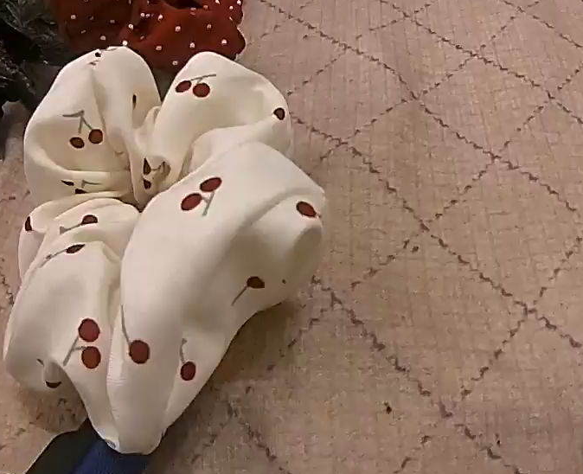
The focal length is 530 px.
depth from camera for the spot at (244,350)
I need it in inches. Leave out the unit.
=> 4.7
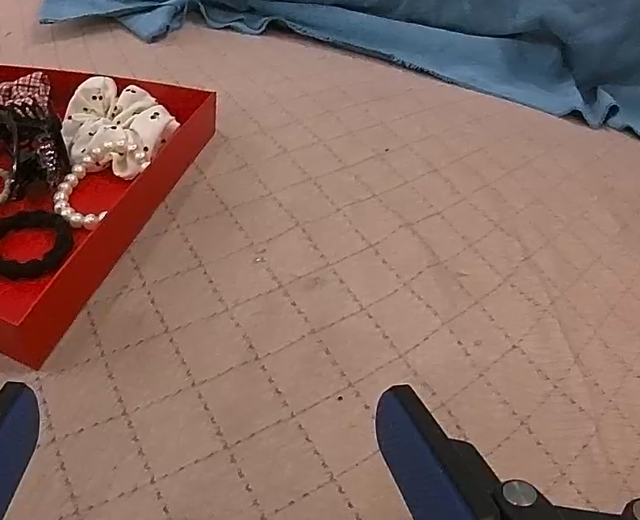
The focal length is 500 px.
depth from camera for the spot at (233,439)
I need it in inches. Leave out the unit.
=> 7.8
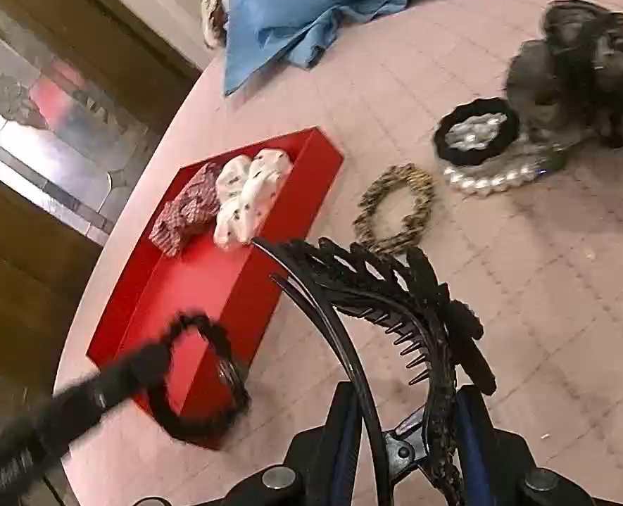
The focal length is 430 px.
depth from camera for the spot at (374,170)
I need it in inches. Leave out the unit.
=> 11.7
